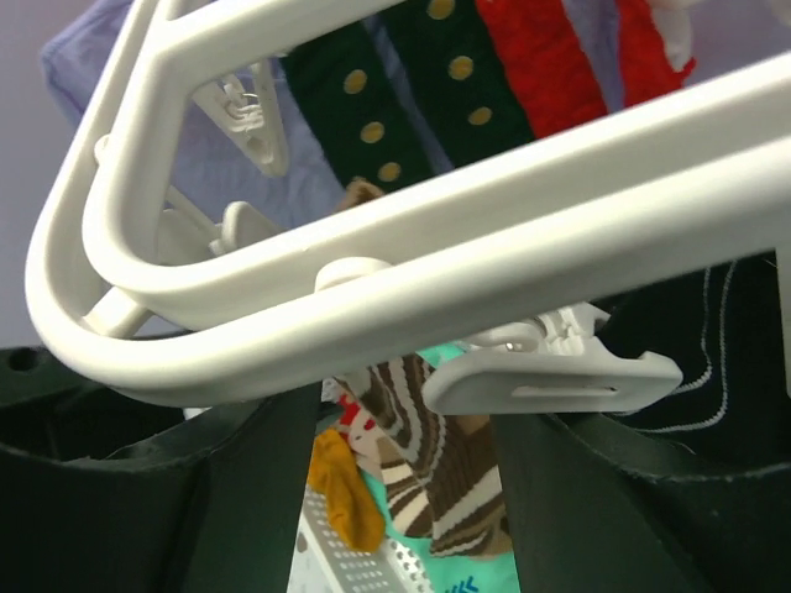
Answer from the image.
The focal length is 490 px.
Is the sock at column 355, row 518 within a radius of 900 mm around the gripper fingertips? Yes
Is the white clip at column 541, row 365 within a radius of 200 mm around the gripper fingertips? Yes
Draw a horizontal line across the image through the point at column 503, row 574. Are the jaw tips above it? Yes
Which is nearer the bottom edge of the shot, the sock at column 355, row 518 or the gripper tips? The sock at column 355, row 518
